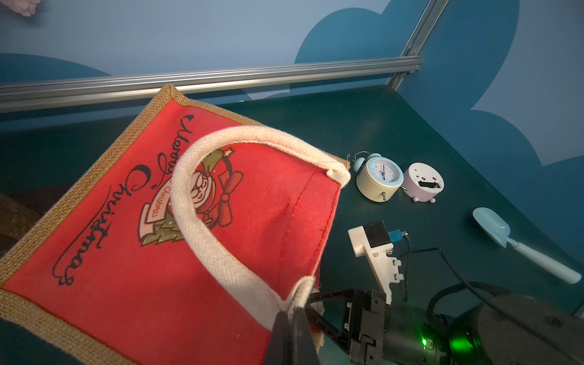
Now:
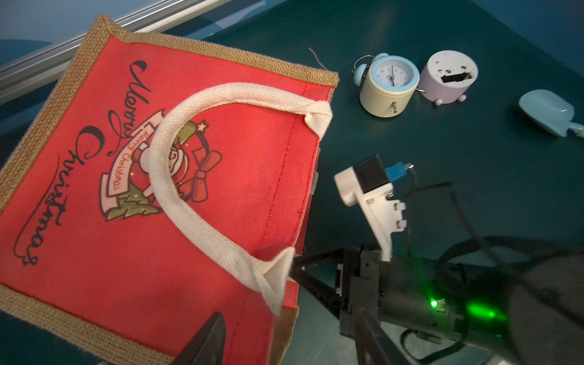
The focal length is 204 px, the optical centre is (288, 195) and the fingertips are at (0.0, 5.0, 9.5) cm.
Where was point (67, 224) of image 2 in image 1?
[106, 247]
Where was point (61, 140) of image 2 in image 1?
[116, 175]
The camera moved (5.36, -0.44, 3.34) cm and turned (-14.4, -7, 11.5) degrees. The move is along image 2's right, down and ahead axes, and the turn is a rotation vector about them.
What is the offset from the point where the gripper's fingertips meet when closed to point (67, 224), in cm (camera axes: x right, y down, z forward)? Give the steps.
Match in image 1: (106, 247)
Lens distortion: small
Without the rotation = (106, 247) rotated by (14.4, 7, -11.5) degrees = (160, 221)
Disparity in x = 160 - 67 = 93 px
Pixels from centre = 160 - 288 = -128 px
Depth = (focal length * move right - pixels from centre * move ahead) / disparity = (204 * 5.36 - (-128) * 3.34) / 93 = (1093.44 - (-427.52)) / 93 = 1520.96 / 93 = 16.4 cm
Right of the camera: about -17.8 cm
Down from the camera: about 2.0 cm
Offset = (right, down, depth) - fingertips = (-17.8, 2.0, 16.4) - (0.0, 5.0, 9.5) = (-17.8, -3.0, 6.9) cm
Between the fingers? no
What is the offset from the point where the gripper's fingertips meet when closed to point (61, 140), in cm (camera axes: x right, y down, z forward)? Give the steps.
Match in image 1: (116, 175)
Lens distortion: small
Without the rotation = (116, 175) rotated by (14.4, 7, -11.5) degrees = (144, 157)
Disparity in x = 144 - 61 = 83 px
Pixels from centre = 144 - 288 = -144 px
Depth = (focal length * move right - pixels from centre * move ahead) / disparity = (204 * 5.36 - (-144) * 3.34) / 83 = (1093.44 - (-480.96)) / 83 = 1574.4 / 83 = 19.0 cm
Right of the camera: about -21.1 cm
Down from the camera: about -4.9 cm
Offset = (right, down, depth) - fingertips = (-21.1, -4.9, 19.0) - (0.0, 5.0, 9.5) = (-21.1, -9.9, 9.5) cm
Between the fingers? no
